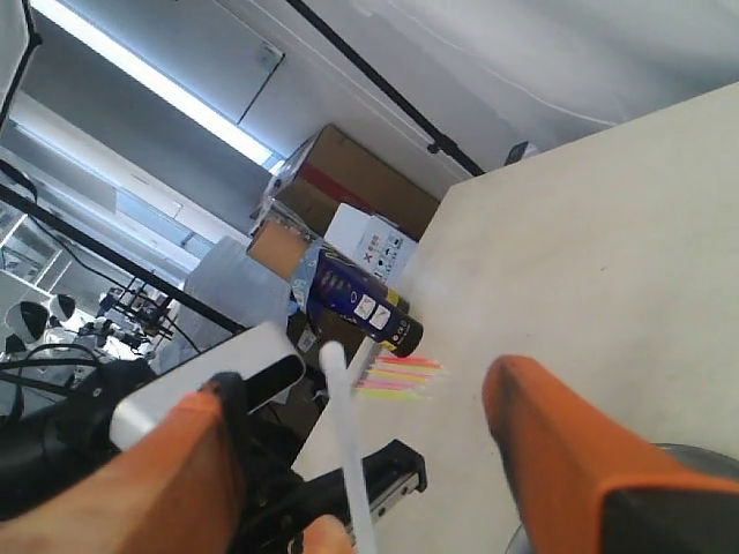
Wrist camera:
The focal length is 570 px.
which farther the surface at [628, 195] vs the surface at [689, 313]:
The surface at [628, 195].
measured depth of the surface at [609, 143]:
31 inches.
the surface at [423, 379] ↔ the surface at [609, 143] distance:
17 inches.
